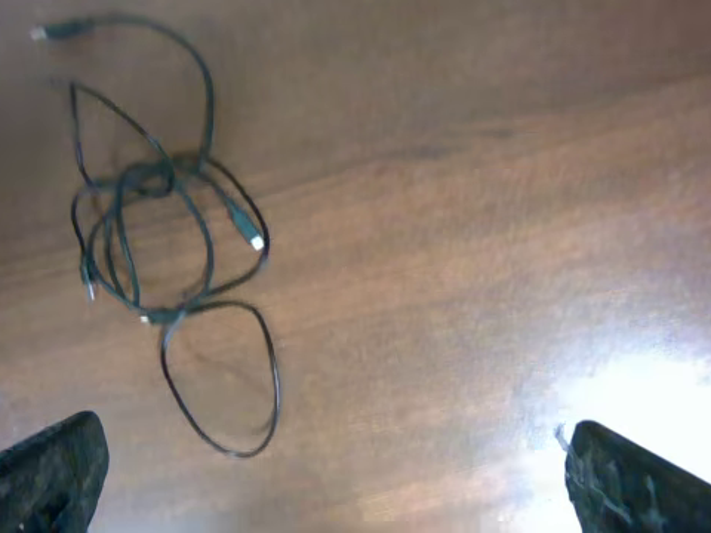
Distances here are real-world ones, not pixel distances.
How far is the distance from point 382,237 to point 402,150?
0.218 ft

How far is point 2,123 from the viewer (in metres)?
0.395

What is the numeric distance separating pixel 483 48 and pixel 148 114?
0.868ft

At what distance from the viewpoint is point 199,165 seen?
37.3cm

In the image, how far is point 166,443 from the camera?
366 mm

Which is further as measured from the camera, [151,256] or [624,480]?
[151,256]

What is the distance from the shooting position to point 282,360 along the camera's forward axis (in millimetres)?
359

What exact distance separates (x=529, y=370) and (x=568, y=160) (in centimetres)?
15.1

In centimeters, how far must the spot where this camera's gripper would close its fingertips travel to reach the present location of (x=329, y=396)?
26.7

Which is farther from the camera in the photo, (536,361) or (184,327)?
(184,327)

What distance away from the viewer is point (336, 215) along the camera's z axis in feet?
1.180

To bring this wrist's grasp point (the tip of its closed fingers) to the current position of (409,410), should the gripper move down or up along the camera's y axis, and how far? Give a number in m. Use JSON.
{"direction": "down", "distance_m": 0.069}

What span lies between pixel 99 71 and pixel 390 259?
0.285 metres

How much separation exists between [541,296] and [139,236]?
30.7 cm

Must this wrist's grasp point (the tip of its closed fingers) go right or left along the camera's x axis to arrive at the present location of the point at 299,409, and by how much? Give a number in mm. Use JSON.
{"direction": "left", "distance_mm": 38}

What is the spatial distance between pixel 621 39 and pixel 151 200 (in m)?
0.368

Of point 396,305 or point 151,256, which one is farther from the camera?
point 151,256

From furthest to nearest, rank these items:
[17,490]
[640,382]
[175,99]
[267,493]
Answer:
1. [175,99]
2. [267,493]
3. [640,382]
4. [17,490]

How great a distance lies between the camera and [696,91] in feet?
1.104

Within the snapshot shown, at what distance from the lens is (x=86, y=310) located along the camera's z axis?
378 millimetres

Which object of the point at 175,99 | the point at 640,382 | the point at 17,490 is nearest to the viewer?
the point at 17,490

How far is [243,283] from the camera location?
14.37 inches

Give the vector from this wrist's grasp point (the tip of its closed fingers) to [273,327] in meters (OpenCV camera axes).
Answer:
(-0.059, 0.012, 0.266)

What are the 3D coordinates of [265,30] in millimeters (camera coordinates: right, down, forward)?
(-71, -185, 373)

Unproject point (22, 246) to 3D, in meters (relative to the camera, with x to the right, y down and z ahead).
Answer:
(-0.276, -0.017, 0.387)

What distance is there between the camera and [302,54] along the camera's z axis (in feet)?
1.210

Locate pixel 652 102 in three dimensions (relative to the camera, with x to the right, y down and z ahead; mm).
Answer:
(207, -114, 339)
